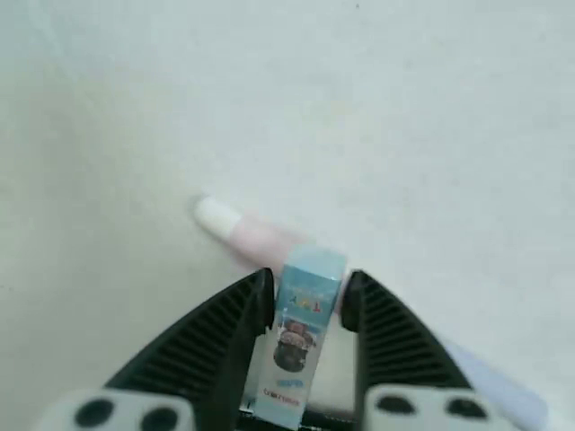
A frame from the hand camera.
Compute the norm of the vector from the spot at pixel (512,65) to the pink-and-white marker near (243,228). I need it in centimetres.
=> 10.4 centimetres.
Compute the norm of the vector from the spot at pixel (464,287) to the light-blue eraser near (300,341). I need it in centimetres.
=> 6.0 centimetres.
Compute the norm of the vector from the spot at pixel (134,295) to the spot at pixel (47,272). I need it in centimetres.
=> 3.5 centimetres.
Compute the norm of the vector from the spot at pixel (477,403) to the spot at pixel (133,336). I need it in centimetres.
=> 12.4 centimetres.
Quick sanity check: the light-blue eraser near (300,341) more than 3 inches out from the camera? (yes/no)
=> Yes.
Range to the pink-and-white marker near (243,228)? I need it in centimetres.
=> 14.5 centimetres.
